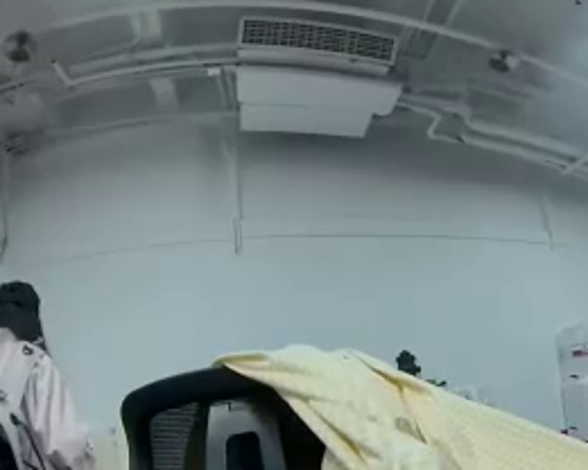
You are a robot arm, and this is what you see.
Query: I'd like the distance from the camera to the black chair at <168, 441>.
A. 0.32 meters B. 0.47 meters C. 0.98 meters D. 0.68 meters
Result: A
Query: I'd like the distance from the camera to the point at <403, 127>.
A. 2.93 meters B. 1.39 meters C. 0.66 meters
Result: A
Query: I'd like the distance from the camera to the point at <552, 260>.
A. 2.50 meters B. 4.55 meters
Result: A
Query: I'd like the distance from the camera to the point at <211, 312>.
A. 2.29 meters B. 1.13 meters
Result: A
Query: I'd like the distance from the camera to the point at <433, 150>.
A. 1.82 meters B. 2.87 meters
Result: B
